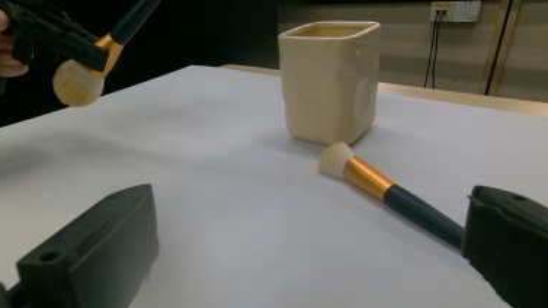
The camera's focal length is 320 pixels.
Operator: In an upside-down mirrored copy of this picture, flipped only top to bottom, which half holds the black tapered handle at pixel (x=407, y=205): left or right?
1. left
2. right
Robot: 2
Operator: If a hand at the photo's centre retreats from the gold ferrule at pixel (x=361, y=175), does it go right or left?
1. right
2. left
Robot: 2
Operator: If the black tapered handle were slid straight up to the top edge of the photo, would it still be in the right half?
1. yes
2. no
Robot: 1
